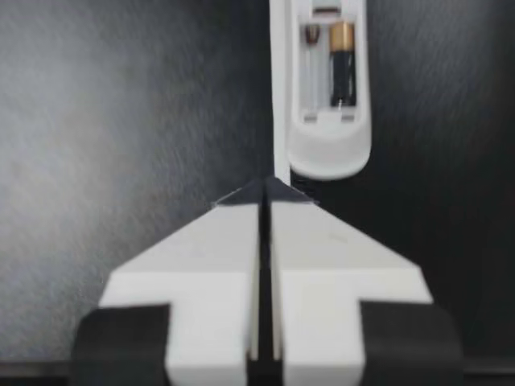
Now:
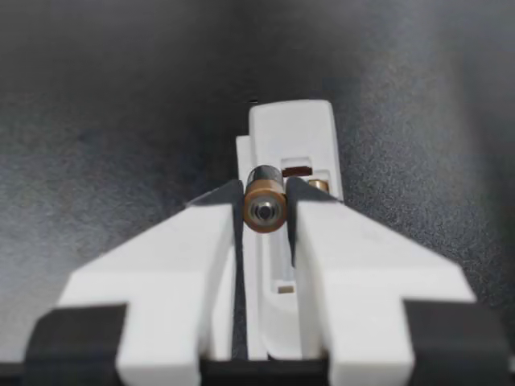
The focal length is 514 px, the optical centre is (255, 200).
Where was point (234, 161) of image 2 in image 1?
out of view
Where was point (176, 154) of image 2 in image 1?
out of view
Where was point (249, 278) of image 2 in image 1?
[279, 105]
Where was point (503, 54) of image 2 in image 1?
out of view
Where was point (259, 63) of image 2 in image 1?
out of view
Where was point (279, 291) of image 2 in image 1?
[305, 120]
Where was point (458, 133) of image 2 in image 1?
out of view
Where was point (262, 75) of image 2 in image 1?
out of view
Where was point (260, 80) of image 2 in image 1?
out of view
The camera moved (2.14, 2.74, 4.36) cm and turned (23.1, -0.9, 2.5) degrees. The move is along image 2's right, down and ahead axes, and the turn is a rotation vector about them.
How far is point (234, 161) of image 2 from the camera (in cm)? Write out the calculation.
In image 1: out of view, so can't triangulate
Depth by eye: about 28.8 cm
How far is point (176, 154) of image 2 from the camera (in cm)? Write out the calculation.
In image 1: out of view, so can't triangulate
Depth by eye: about 29.4 cm
